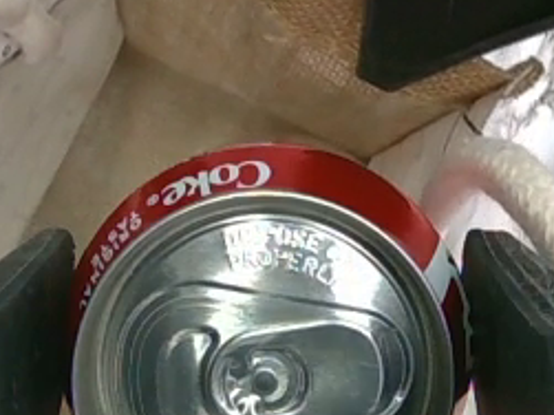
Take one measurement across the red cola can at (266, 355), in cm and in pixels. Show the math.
Real size ≈ 5.5 cm
Opposite edges: (73, 355), (464, 355)
Size in the image = 464 − 73 = 391 px
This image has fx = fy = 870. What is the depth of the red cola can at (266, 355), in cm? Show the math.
Distance from the camera = focal length × real size ÷ size in the image = 870 × 5.5 ÷ 391 = 12.2 cm
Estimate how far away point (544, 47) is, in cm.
40.6
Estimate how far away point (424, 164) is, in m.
0.262
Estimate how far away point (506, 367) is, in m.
0.115
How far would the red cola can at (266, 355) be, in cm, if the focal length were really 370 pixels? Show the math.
Distance from the camera = focal length × real size ÷ size in the image = 370 × 5.5 ÷ 391 = 5.2 cm
